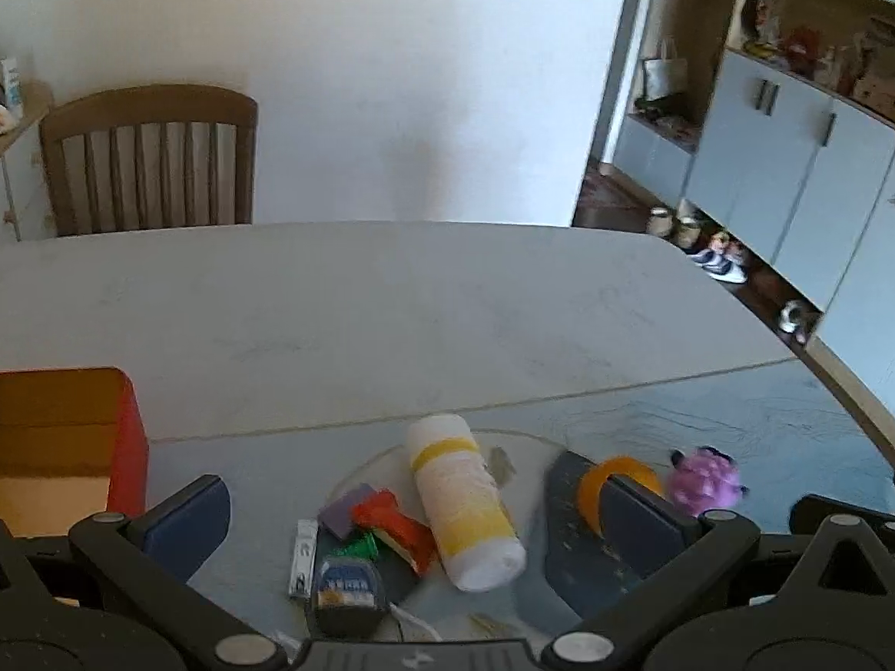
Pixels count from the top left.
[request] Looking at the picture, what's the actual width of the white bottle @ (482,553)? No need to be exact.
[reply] 4 centimeters, roughly.
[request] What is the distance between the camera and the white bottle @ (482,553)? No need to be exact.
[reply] About 29 centimeters.
